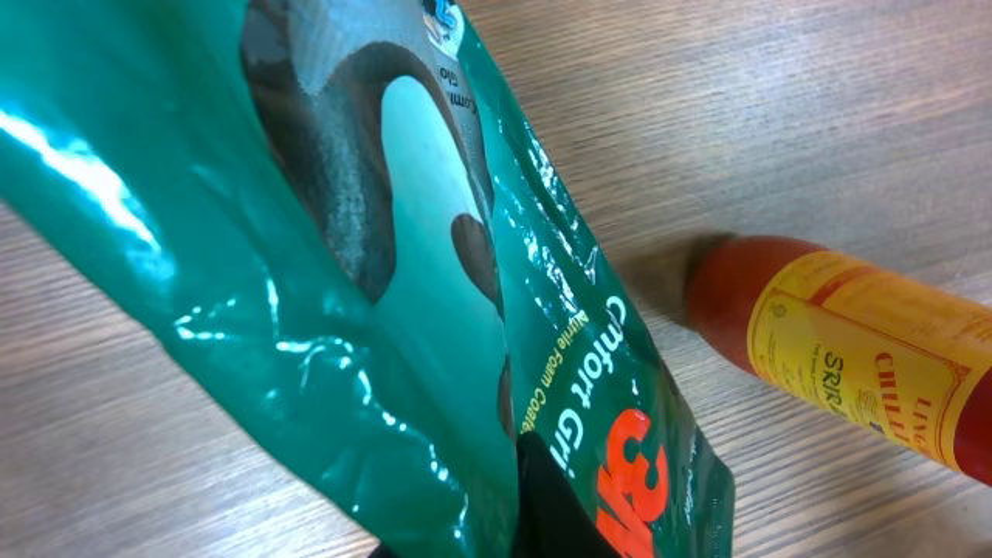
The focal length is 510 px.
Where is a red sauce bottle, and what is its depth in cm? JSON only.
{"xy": [862, 340], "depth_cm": 15.9}
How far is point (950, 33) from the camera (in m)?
0.238
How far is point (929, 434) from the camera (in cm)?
14.2
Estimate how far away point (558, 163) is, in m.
0.212
